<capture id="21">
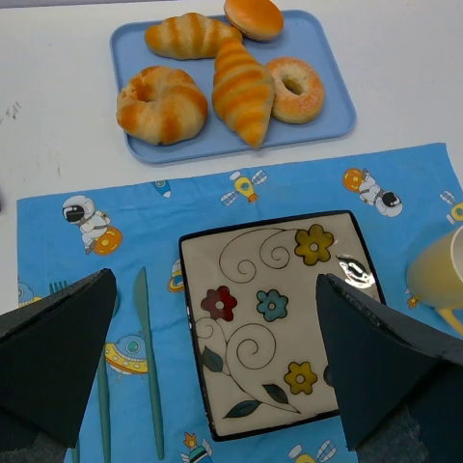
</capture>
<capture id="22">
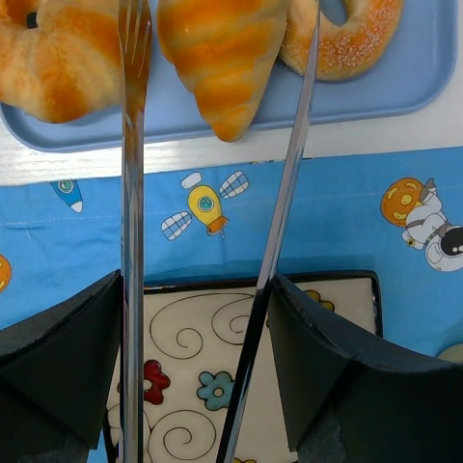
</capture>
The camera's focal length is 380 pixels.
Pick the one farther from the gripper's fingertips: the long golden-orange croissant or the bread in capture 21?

bread

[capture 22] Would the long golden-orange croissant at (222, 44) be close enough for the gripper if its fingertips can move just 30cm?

Yes.

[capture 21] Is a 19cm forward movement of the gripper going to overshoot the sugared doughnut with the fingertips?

No.

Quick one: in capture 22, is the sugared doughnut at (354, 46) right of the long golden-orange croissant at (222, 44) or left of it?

right

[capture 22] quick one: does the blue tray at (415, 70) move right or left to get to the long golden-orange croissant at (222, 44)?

left

